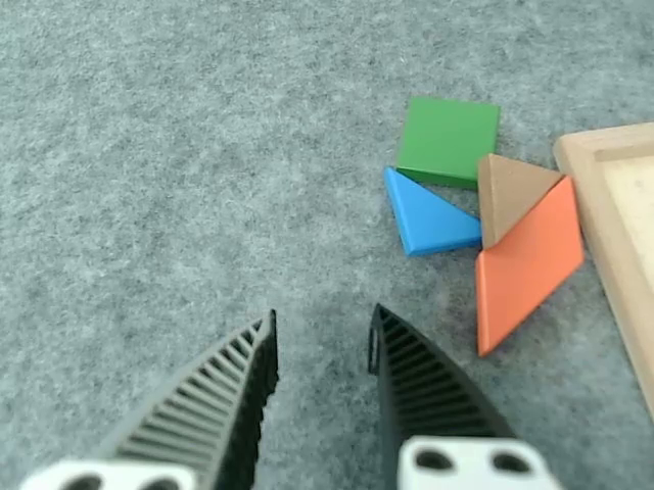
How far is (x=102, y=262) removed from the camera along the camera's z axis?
16.4 cm

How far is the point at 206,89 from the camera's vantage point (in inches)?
7.33

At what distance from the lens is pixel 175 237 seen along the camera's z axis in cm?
16.0

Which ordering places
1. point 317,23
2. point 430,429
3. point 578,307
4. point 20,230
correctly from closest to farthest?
1. point 430,429
2. point 578,307
3. point 20,230
4. point 317,23

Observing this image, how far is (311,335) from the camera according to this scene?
0.493ft

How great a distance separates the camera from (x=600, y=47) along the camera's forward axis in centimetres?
20.0

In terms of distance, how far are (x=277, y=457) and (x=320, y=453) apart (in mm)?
13

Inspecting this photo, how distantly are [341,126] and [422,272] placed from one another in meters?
0.065

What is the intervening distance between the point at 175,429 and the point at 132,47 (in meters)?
0.176

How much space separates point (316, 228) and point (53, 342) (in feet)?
0.315

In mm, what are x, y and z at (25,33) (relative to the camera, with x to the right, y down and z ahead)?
(-136, -96, 215)

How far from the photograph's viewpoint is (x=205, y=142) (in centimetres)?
17.5

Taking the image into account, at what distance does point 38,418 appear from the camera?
0.148 metres

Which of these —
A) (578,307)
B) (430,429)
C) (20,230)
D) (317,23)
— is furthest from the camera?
(317,23)

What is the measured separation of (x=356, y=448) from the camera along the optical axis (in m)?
0.138

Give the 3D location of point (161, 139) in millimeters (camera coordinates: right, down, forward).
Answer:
(-59, -38, 176)

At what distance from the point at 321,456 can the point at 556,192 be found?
0.112 m

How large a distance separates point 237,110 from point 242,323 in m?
0.083

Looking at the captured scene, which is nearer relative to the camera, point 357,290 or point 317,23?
point 357,290

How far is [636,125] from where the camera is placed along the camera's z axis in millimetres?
169

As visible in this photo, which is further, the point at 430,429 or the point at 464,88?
the point at 464,88

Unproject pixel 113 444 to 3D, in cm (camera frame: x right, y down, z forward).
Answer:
(-3.5, 3.5, 8.1)
